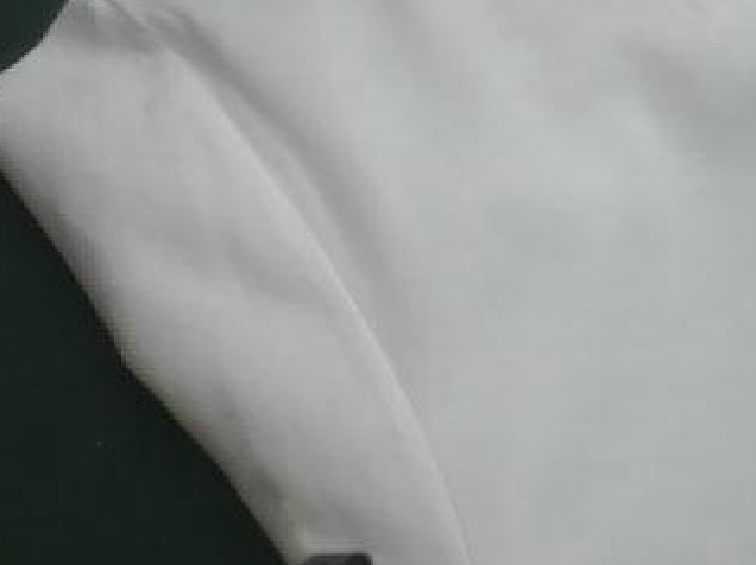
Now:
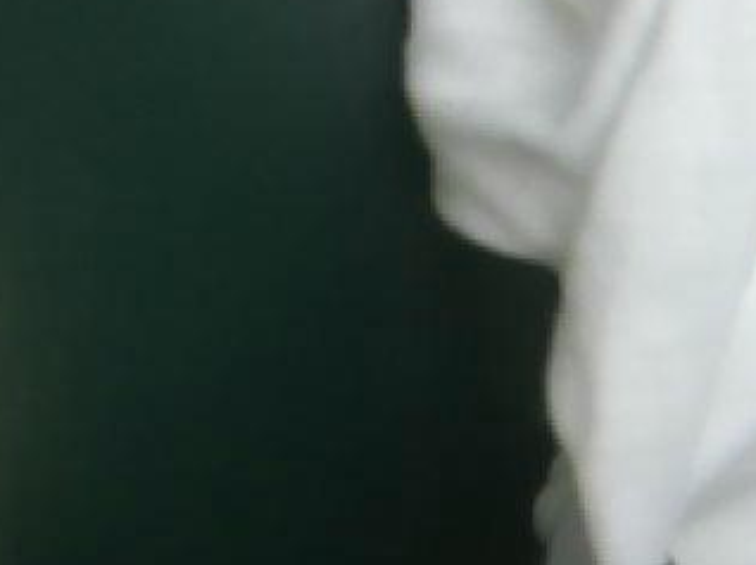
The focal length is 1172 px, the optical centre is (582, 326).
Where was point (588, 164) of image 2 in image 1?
out of view
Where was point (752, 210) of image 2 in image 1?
out of view
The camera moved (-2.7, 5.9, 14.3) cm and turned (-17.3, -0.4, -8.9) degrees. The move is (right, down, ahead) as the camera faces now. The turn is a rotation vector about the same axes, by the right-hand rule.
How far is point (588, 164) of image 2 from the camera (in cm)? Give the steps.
Match in image 1: out of view, so can't triangulate
Estimated depth ≈ 9.4 cm
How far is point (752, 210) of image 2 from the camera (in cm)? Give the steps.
Match in image 1: out of view, so can't triangulate
Estimated depth ≈ 9.8 cm
